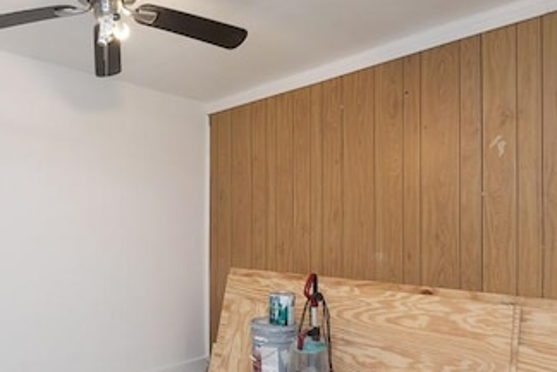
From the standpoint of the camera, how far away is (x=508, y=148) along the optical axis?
8.82 ft

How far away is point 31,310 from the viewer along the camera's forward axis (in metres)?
2.56

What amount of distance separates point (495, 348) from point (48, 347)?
2.72 metres

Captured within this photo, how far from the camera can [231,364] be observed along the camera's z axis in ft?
10.7

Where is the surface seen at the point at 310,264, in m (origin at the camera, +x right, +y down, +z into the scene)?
(0.20, 0.61, 3.32)

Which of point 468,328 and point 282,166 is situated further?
point 282,166

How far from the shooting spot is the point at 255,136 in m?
3.74

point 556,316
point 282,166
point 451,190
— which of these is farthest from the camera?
point 282,166

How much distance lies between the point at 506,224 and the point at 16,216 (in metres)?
2.95

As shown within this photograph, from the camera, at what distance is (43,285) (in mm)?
2647

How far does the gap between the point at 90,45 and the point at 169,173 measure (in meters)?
1.32

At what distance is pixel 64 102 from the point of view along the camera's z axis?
2905 mm

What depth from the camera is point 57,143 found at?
112 inches

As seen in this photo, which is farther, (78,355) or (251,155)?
(251,155)

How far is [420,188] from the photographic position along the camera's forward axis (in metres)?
2.92

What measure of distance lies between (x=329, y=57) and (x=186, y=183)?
1.56m

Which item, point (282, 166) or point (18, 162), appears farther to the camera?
point (282, 166)

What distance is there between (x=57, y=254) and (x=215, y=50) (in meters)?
1.78

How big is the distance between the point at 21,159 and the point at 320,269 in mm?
2283

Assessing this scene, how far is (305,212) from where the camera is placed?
3383mm

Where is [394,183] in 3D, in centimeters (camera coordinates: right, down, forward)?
(69, 1, 301)

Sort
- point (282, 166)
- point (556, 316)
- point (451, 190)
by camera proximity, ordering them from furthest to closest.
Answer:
1. point (282, 166)
2. point (451, 190)
3. point (556, 316)

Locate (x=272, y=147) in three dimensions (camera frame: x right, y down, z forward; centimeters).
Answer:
(-10, -30, 362)
